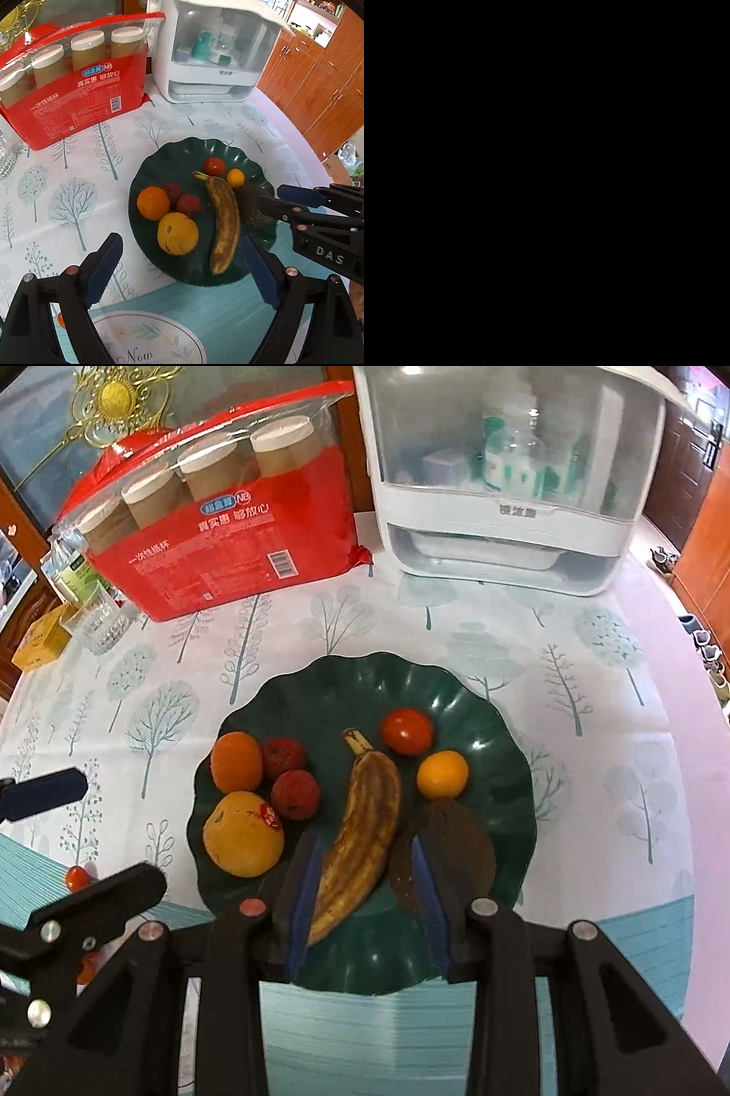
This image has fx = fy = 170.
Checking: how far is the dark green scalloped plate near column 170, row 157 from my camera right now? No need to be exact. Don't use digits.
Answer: Twenty-eight centimetres
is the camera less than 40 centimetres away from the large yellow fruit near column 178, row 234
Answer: Yep
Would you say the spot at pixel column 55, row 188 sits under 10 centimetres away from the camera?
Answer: Nope
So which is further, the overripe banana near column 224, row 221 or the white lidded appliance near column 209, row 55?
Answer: The white lidded appliance
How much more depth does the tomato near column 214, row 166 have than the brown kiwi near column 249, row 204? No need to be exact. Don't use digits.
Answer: Five centimetres
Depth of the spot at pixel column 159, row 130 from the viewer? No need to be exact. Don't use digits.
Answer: Thirty-three centimetres
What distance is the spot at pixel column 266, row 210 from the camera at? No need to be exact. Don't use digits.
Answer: Fifteen centimetres
